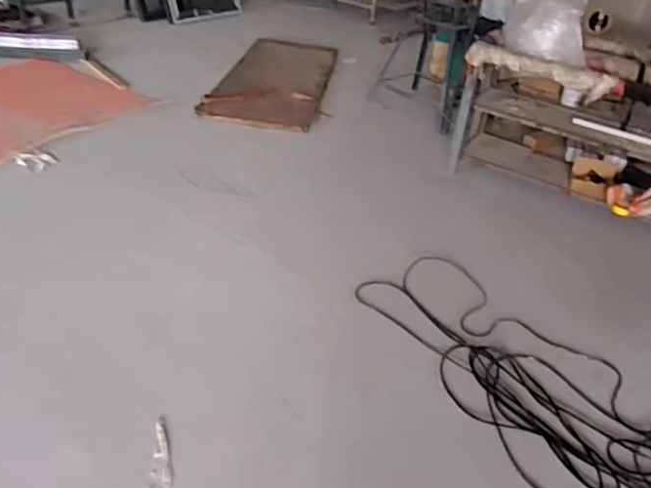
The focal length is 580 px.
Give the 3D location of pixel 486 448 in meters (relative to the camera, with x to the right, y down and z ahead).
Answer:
(0.503, 0.640, 1.787)

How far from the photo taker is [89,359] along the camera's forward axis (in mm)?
2189

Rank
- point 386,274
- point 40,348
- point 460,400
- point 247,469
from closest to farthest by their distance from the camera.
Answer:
point 247,469 < point 460,400 < point 40,348 < point 386,274

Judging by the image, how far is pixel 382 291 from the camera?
246.0 centimetres

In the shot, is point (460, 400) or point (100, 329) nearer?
point (460, 400)

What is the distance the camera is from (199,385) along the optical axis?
6.729ft

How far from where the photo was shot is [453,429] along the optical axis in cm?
183.1

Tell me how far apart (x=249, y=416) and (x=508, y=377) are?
93.1cm

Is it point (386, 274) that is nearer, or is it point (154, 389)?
point (154, 389)

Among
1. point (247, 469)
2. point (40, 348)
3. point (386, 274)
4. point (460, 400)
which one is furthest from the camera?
point (386, 274)

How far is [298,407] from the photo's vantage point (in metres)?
1.913

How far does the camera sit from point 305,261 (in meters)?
2.682

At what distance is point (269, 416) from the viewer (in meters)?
1.880

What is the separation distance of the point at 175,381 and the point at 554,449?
130.2 cm

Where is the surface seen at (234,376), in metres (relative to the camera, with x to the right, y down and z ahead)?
(-0.326, 0.480, 2.106)

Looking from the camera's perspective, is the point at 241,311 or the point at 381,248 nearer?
the point at 241,311

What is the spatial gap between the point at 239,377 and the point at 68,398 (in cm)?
57.1

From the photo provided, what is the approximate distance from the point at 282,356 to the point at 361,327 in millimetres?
338

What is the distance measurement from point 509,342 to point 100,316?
1.631 meters

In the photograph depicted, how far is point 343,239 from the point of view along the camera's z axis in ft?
9.214

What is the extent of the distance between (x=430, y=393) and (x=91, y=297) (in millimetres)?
1437

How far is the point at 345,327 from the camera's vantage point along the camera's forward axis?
2.327 metres

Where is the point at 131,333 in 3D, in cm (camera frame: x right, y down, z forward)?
(-76.3, 35.5, 231.8)
